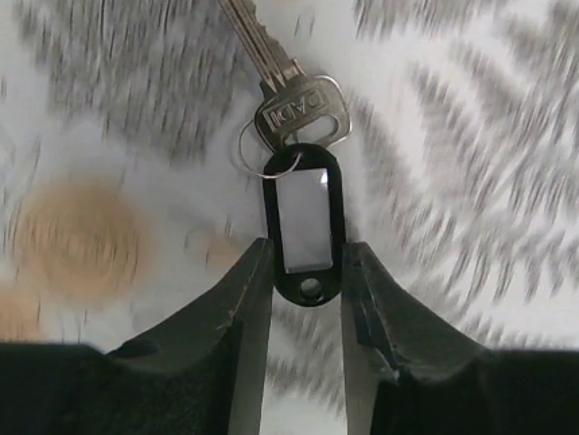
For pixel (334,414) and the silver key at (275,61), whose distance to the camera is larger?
pixel (334,414)
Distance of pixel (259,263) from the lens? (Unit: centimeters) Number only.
12.3
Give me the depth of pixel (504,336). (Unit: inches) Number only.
6.2
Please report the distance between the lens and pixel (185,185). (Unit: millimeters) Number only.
150
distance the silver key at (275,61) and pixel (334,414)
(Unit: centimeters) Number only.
11.0
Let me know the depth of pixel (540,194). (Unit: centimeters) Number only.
14.5
